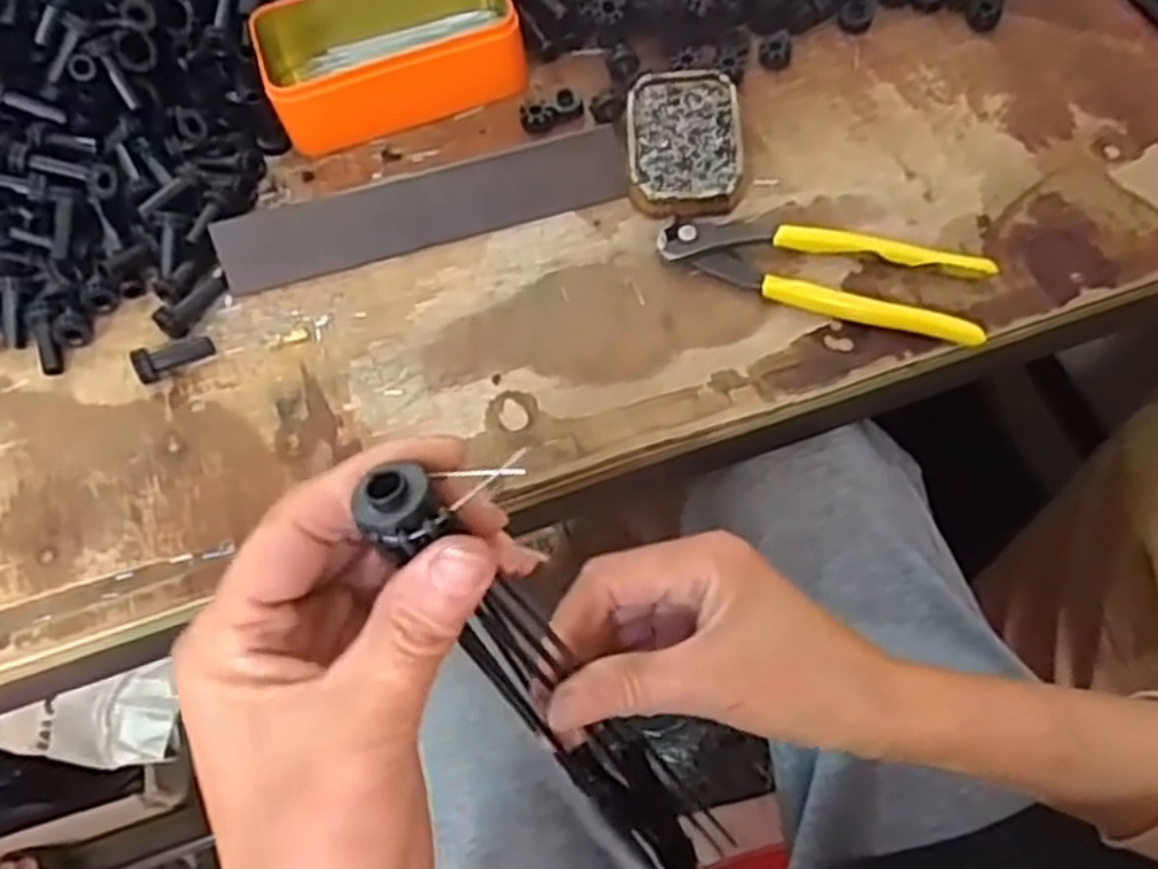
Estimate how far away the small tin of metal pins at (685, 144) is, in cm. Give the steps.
Opposite edges: (685, 70), (685, 216)
Real span across the line of sight ≈ 8.0 cm
Span in pixels = 216 - 70 = 146 px
Focal length ≈ 920 px
Distance from the camera = focal length * real span / span in pixels = 920 * 8.0 / 146 = 50.4 cm
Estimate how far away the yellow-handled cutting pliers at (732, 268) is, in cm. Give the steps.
Opposite edges: (665, 260), (981, 326)
Real span across the line of sight ≈ 16.3 cm
Span in pixels = sqrt((981 - 665)^2 + (326 - 260)^2) = 323 px
Distance from the camera = focal length * real span / span in pixels = 920 * 16.3 / 323 = 46.4 cm
